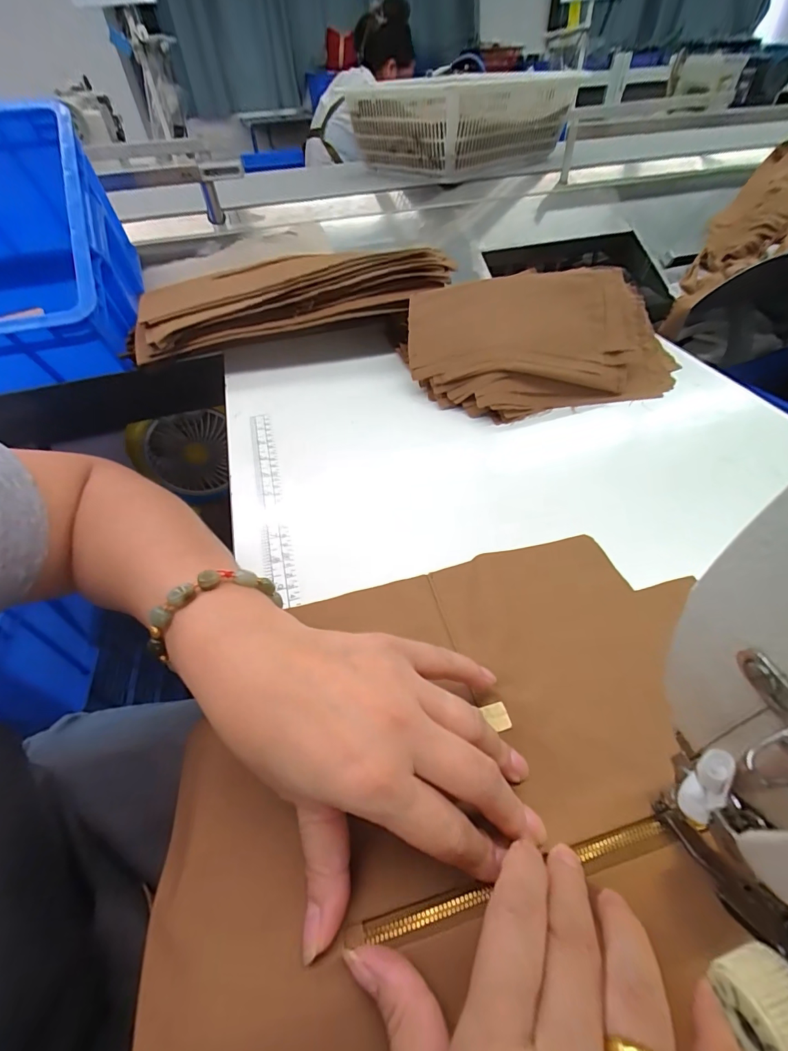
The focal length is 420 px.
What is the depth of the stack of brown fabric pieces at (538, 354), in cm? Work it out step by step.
Edges: (408, 365), (651, 324)
Real size ≈ 27.1 cm
Size in pixels = √((651 - 408)² + (365 - 324)²) = 246 px
Distance = focal length · real size / size in pixels = 420 · 27.1 / 246 = 46.3 cm
